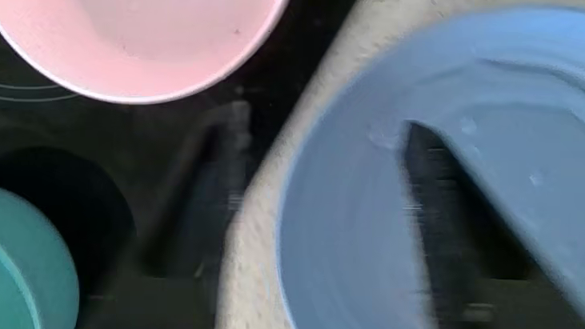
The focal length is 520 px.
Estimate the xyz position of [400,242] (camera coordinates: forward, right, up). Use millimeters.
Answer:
(250, 51, -37)

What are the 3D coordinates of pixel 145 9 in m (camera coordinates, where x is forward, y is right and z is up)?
(0.217, -0.063, 0.066)

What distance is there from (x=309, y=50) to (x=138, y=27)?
0.075 meters

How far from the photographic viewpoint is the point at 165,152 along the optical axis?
0.243m

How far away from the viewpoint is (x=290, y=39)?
0.758 feet

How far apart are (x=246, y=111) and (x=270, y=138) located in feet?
0.055

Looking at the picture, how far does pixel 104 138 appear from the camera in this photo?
0.794 ft

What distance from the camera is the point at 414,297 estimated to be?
10.10 inches

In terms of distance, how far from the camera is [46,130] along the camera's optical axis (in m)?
0.241

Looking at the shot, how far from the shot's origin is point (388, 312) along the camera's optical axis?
0.830ft

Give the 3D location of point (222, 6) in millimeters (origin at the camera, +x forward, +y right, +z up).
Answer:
(220, -30, 68)

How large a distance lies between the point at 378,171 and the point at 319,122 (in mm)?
41

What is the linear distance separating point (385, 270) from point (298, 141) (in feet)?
0.243

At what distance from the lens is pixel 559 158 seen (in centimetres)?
24.3

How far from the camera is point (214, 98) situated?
0.237 m

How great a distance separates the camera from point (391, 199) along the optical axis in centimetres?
24.4

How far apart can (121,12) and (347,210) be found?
13.2 cm
